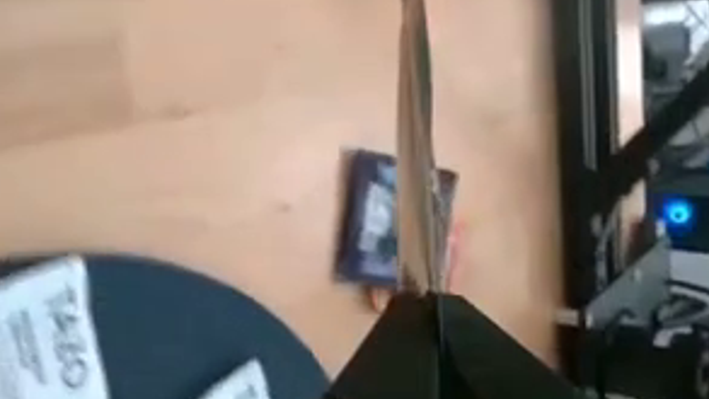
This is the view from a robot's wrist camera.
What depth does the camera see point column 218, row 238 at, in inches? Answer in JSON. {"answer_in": 12.5}
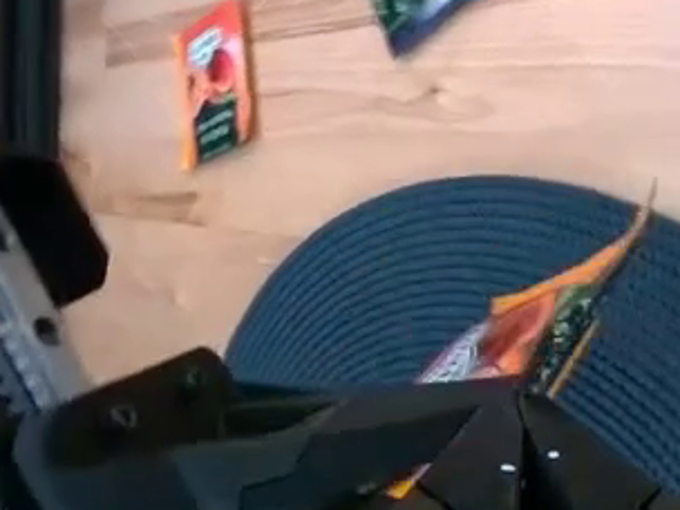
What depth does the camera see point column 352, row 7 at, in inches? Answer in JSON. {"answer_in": 12.9}
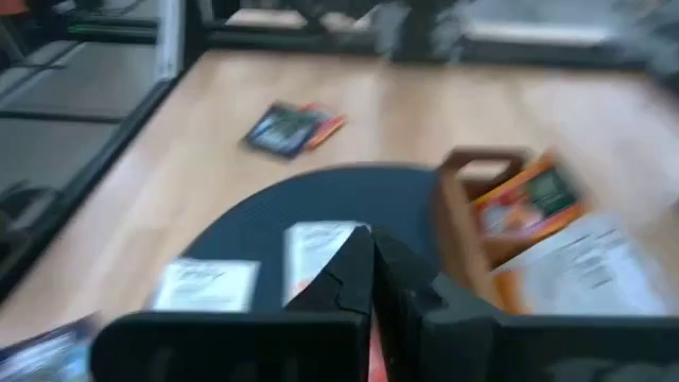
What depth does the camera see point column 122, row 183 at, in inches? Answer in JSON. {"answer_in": 13.5}
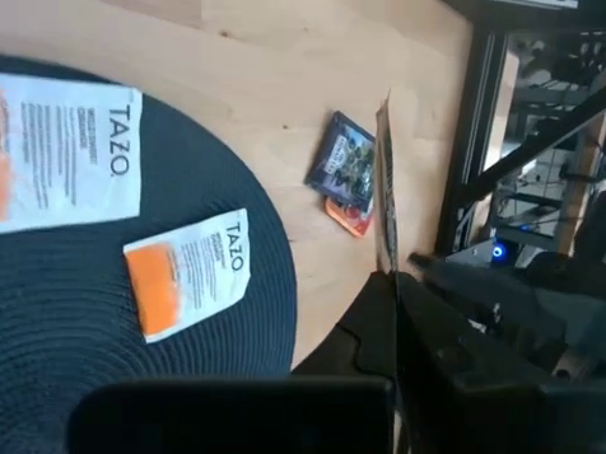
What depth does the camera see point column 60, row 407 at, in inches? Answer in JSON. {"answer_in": 9.2}
